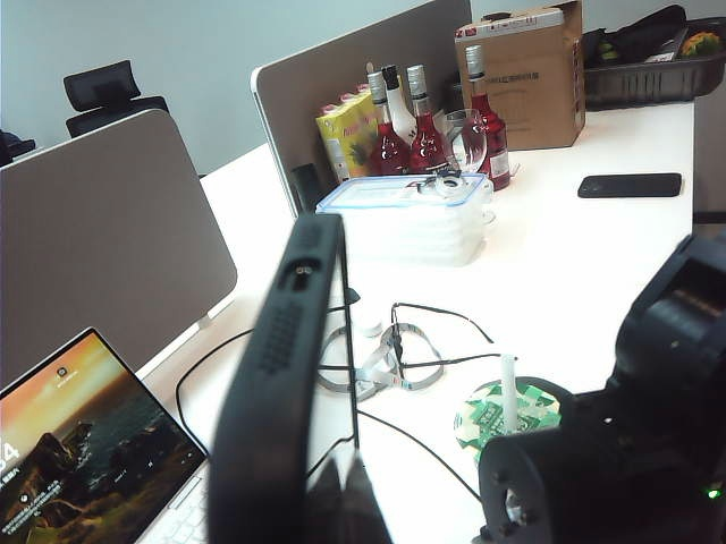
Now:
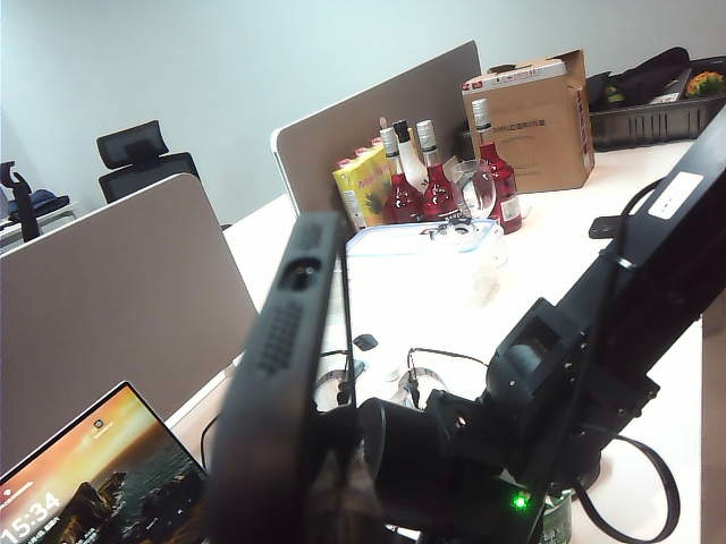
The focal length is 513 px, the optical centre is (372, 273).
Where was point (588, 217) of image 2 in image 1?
[577, 176]
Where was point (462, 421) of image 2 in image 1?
moved
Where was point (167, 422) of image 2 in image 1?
[138, 372]
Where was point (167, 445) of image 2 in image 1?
[137, 396]
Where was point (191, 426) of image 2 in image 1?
[164, 377]
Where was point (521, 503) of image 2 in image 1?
moved
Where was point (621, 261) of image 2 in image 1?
moved
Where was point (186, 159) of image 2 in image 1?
[160, 103]
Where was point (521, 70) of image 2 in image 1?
[517, 18]
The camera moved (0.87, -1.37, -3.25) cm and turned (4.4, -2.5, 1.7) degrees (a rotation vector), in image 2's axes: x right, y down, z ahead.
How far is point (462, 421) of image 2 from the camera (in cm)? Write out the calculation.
Same point in image 1: it moved, so can't triangulate
Depth by eye ≈ 26.7 cm
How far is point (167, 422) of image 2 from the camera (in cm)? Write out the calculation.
Same point in image 1: (138, 372)
Lens distortion: small
With the camera's turn undone = (138, 372) rotated by (-4.4, 2.5, -1.7) degrees = (164, 418)
Shift in y = 418 - 422 = -4 px, too small to triangulate
Depth by eye ≈ 82.2 cm
